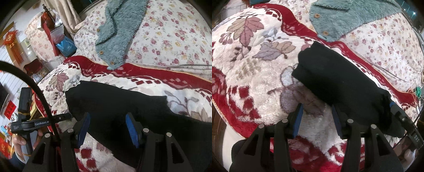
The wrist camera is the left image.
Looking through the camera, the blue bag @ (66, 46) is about 78.7 cm away.
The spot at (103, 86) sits 25.1 cm from the camera.
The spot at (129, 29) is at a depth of 31.5 cm.
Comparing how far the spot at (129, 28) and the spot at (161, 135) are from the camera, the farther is the spot at (129, 28).
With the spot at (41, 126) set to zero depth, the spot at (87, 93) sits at 12.7 cm.
